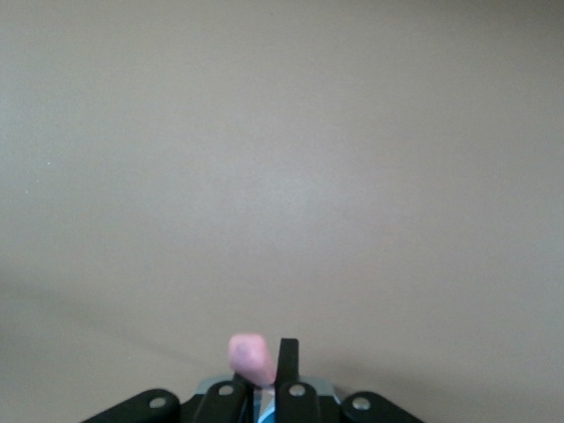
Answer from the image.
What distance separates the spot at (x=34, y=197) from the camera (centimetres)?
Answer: Its depth is about 44 centimetres.
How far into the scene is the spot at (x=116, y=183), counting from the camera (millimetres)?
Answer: I'd say 426 millimetres.
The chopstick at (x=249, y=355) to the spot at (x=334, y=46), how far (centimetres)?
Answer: Approximately 36 centimetres.
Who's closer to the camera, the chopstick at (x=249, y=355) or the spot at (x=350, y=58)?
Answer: The chopstick at (x=249, y=355).
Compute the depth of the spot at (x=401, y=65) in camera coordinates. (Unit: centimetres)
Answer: The spot at (x=401, y=65) sits about 41 centimetres away.
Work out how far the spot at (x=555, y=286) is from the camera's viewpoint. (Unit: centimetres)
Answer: Maybe 36 centimetres.
